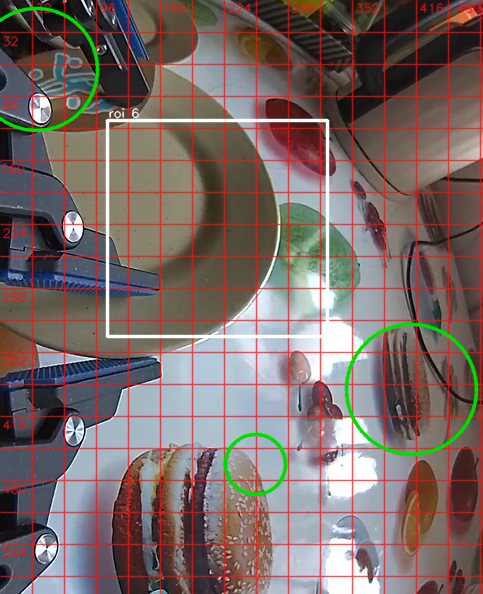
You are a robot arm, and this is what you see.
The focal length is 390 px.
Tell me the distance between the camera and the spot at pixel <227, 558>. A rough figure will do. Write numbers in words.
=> one hundred fifty-two millimetres
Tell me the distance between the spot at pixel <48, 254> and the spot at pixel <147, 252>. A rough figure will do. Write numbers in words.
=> sixty-seven millimetres
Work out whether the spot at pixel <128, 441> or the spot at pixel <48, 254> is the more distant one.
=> the spot at pixel <128, 441>
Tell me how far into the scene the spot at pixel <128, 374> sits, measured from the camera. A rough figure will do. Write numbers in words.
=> one hundred two millimetres
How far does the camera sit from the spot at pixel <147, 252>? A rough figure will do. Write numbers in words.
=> one hundred forty-three millimetres
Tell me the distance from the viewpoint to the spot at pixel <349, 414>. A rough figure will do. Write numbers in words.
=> two hundred thirty-six millimetres
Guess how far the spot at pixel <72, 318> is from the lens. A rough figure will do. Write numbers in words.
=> one hundred eleven millimetres
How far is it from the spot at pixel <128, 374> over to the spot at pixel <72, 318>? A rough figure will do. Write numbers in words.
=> twenty-seven millimetres
